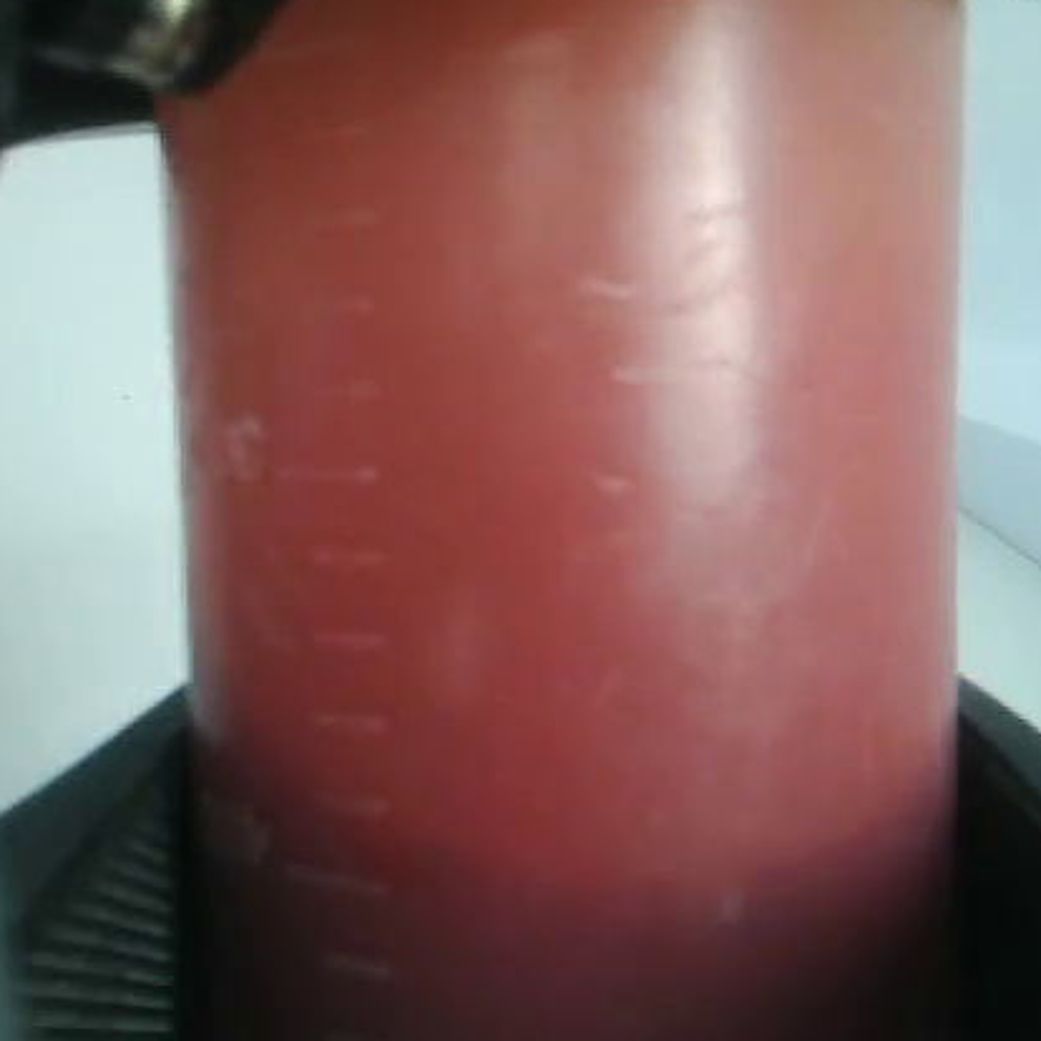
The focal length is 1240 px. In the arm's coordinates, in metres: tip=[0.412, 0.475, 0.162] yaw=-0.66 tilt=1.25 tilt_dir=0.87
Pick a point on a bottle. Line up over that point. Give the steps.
Bottle: at (556, 549)
Going straight down, the gripper lands at: (569, 824)
Gap right in the picture ≈ -0.010 m
Gap up in the picture ≈ -0.014 m, after correcting for the viewing angle (in raw pixels, the point is above the landing spot)
Picture right, in the arm's axes = (cos(yaw), sin(yaw)) = (cos(-0.66), sin(-0.66)) = (0.790, -0.613)
Picture up, in the arm's axes = (-sin(yaw), cos(yaw)) = (0.613, 0.790)
Move = gap right · picture right + gap up · picture up = -0.010 · (0.790, -0.613) + (-0.014) · (0.613, 0.790) = (-0.016, -0.005) m
New position = tip + move = (0.412, 0.475) + (-0.016, -0.005) = (0.396, 0.470) m
Distance to move = √((-0.016)² + (-0.005)²) = 0.017 m
Lined up already (within 0.02 m)? 0.017 < 0.02, so yes
